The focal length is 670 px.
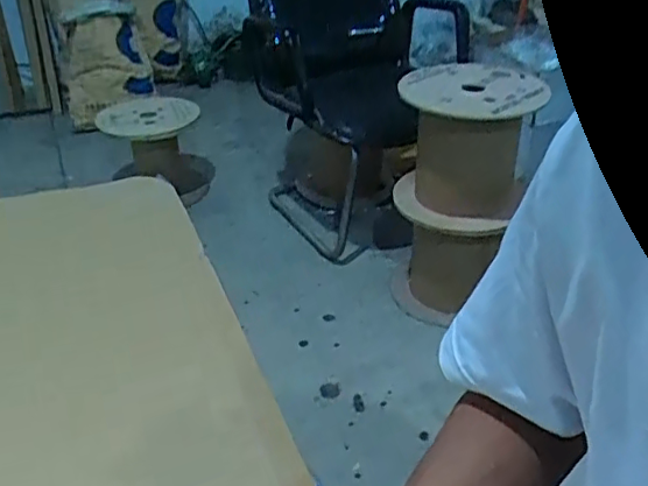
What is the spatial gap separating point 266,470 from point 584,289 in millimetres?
301

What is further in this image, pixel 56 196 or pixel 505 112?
pixel 505 112

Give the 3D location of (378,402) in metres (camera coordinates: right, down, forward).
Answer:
(0.131, 0.385, 1.609)

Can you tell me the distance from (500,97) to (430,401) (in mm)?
749

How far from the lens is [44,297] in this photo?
38.58 inches

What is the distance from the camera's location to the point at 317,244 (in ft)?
6.929

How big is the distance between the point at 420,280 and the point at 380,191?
0.541 meters

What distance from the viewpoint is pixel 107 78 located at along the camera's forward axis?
258.1 centimetres

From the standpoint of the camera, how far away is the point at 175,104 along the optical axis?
235.2 cm

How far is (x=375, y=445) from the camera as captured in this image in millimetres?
1491

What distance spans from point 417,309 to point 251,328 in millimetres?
473

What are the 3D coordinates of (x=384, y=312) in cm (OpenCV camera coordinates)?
(17.3, 20.2, 192.4)

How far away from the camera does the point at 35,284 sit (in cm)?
94.5

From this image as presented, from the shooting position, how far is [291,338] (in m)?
1.815

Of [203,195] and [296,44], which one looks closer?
[296,44]

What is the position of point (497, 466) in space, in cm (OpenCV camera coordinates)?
(10.9, 14.1, 41.9)

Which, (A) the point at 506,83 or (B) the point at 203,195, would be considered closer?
(A) the point at 506,83

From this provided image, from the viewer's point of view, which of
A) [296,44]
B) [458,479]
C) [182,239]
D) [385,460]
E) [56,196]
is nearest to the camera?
[458,479]

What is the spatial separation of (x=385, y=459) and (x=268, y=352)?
0.424 m

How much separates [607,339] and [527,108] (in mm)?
1371

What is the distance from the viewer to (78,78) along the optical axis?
2.478 meters

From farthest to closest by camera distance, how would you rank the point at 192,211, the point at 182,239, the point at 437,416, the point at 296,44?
the point at 192,211 > the point at 296,44 > the point at 437,416 > the point at 182,239

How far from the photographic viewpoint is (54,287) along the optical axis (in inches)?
38.21
